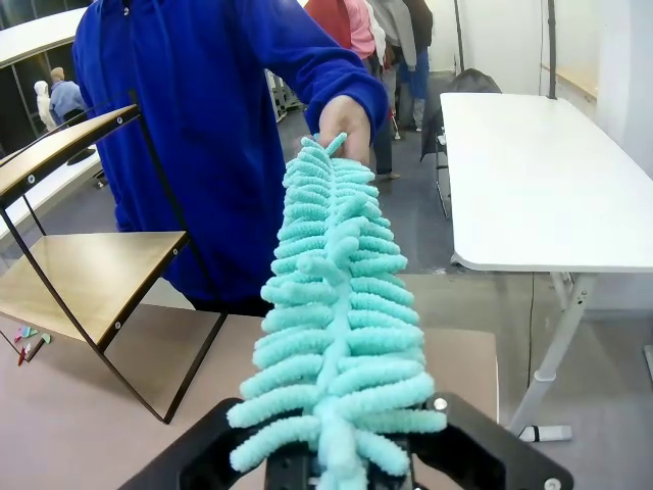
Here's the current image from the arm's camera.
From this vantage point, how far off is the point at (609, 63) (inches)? 35.8
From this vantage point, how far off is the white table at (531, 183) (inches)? 28.7
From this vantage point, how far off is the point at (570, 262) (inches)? 20.7
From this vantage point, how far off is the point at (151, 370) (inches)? 19.3
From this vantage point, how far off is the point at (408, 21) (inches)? 101.3
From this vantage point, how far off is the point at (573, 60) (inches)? 85.4
